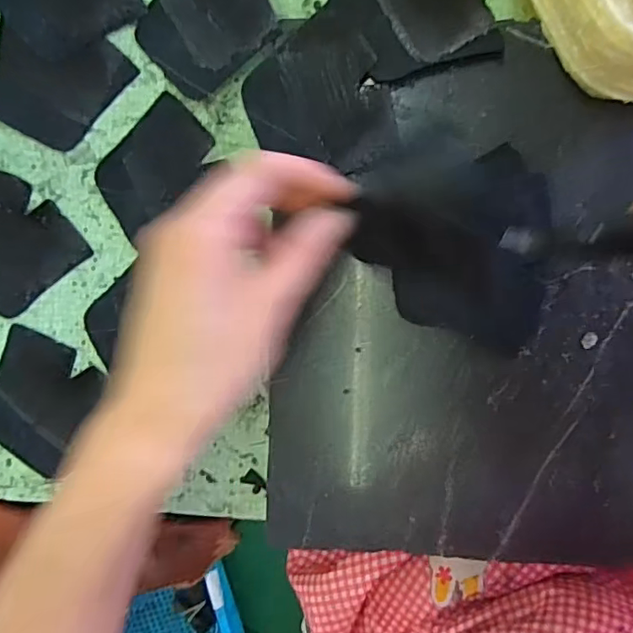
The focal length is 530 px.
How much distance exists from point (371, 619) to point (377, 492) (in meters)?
0.155

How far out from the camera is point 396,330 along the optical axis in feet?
0.947

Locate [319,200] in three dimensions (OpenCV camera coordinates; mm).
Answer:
(3, -52, 234)

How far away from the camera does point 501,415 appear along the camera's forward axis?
0.928 ft

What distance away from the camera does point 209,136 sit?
325 mm

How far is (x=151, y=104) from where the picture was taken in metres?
0.333

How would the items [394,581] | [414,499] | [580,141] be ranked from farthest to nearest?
[394,581] → [414,499] → [580,141]

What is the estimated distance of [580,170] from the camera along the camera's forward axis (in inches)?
10.26

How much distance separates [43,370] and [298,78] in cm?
23.8

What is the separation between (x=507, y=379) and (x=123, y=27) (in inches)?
12.20

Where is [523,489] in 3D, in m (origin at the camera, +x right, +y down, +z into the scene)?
(0.115, 0.095, 0.284)

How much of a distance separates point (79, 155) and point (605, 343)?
33.0cm

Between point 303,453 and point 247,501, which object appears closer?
point 303,453

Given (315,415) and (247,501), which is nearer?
(315,415)

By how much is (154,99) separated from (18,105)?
8.6cm

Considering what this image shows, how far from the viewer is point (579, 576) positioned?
352mm

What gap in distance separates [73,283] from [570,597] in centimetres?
37.6

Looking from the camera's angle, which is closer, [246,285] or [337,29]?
[246,285]

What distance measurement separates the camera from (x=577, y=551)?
0.279m

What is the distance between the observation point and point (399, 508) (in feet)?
0.975

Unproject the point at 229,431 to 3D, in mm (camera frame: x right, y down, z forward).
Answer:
(-51, 70, 340)

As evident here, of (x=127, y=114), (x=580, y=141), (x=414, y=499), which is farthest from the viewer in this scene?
(x=127, y=114)

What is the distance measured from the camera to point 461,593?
14.04 inches
